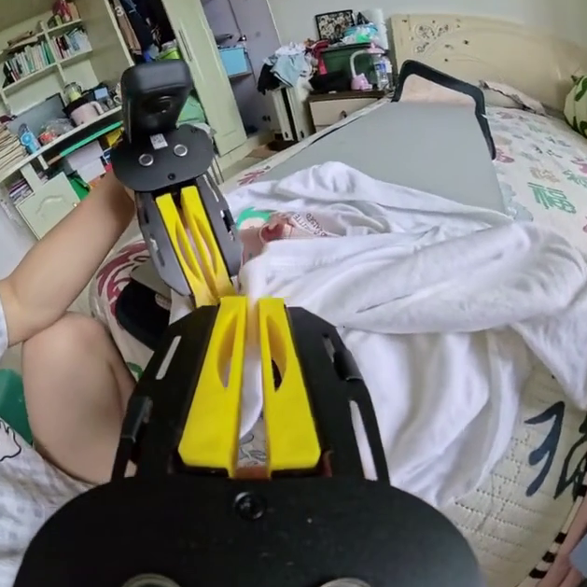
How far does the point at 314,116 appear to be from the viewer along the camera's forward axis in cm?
179.0

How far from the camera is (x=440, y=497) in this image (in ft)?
0.42

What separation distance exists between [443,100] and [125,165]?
1736mm

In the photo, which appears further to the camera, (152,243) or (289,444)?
(152,243)

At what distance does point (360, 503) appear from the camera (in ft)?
0.14

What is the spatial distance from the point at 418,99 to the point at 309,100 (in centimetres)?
87.7

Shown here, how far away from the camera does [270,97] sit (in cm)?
200.7

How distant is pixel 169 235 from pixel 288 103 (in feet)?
7.54

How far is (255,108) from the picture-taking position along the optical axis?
2487 millimetres

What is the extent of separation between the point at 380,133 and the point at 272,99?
6.134 feet

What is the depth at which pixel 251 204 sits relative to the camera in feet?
1.42

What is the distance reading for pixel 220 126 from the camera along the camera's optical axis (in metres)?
2.17

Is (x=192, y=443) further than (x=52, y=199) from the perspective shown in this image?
No

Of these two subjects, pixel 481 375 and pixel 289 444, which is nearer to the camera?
pixel 289 444

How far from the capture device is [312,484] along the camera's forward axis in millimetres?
47

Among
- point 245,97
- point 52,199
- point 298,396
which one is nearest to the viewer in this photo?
point 298,396

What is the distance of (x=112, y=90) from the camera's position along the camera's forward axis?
1474 mm

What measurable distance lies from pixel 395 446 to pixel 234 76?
308.2 cm

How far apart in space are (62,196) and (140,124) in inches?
79.67

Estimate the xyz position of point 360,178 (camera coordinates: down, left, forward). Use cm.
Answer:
(-18.8, -11.4, 40.9)

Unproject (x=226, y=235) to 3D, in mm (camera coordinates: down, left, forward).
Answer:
(-42, 47, 180)

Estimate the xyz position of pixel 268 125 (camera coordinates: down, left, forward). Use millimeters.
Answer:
(-1905, 231, 2639)

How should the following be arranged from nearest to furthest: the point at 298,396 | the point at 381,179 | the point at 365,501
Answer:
the point at 365,501
the point at 298,396
the point at 381,179
